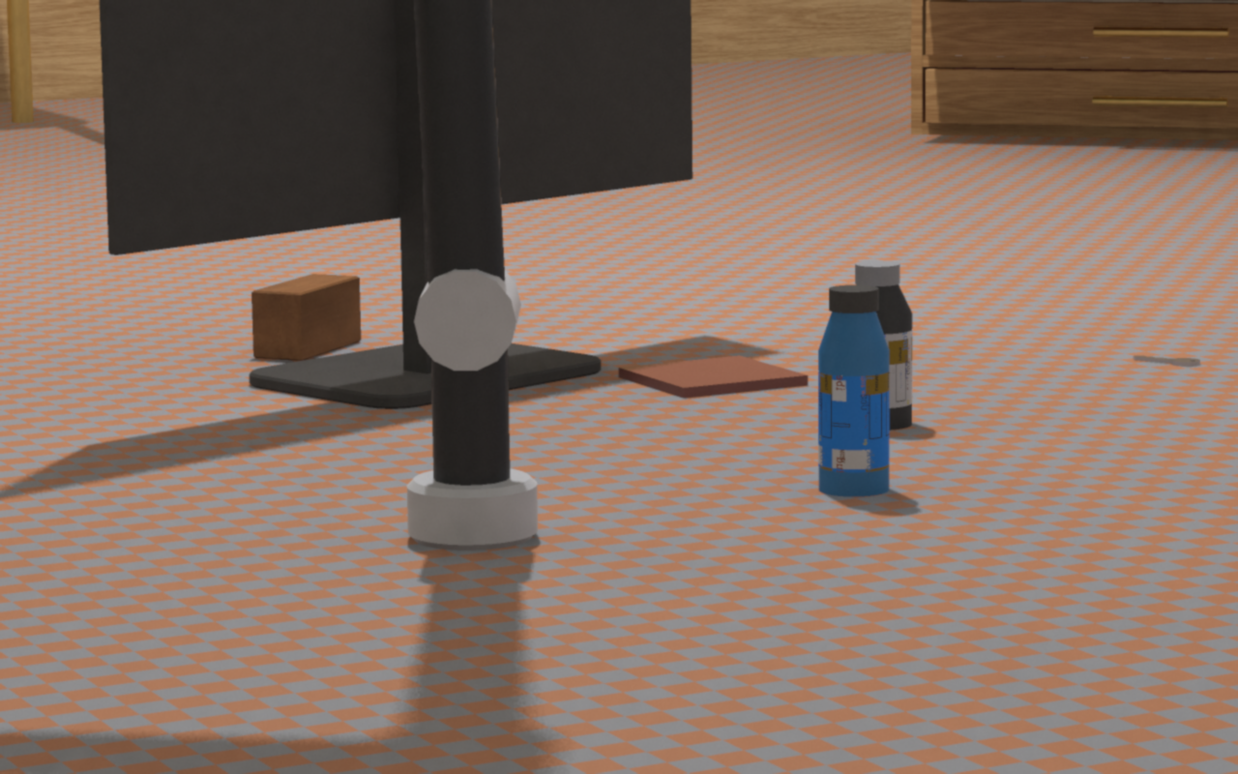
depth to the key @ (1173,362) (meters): 2.57
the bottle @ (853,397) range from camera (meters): 2.11
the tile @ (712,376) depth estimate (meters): 2.50
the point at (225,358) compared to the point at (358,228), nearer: point at (225,358)
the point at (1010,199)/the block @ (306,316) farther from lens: point at (1010,199)
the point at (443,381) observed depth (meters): 1.99
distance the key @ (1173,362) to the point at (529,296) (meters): 0.62
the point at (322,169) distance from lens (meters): 2.46
